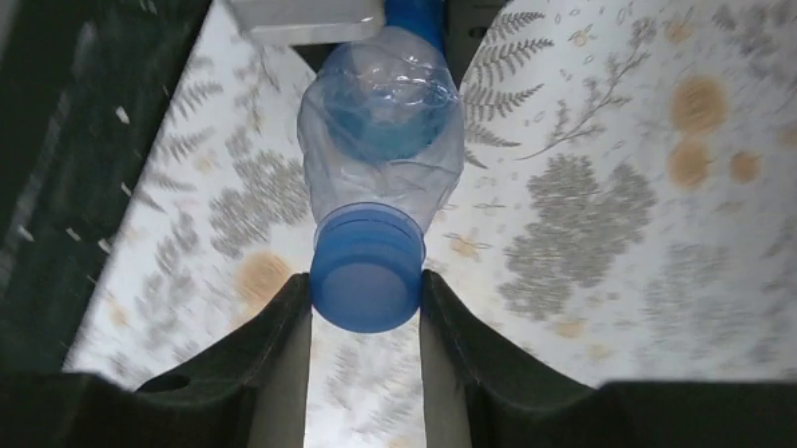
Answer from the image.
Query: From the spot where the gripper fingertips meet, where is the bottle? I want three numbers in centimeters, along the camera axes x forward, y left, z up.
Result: (4.2, -0.4, 5.7)
